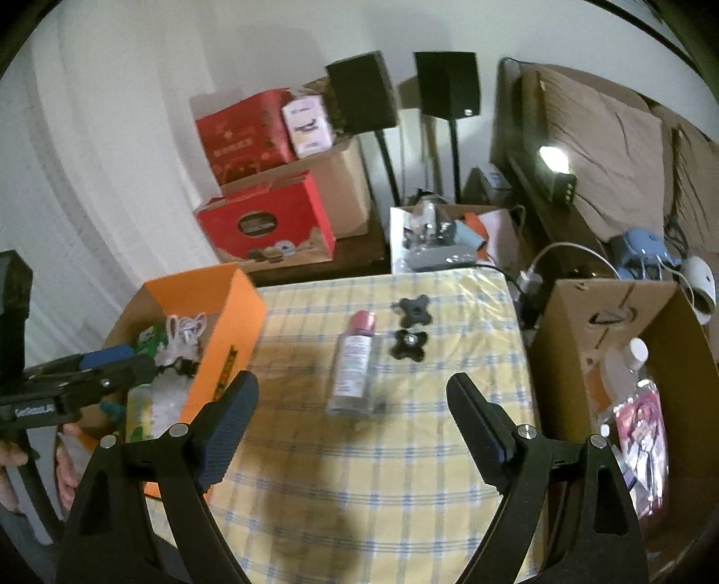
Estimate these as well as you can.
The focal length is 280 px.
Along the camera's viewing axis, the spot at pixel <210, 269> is 34.7 cm out.
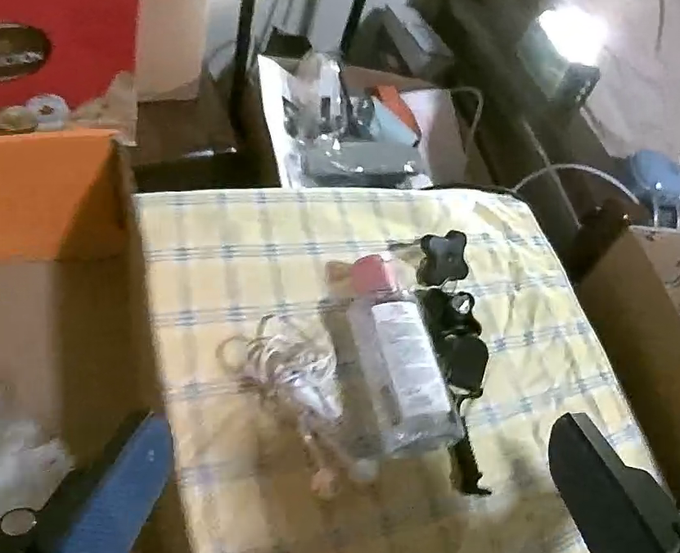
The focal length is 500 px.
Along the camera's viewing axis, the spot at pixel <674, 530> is 6.0 cm out.
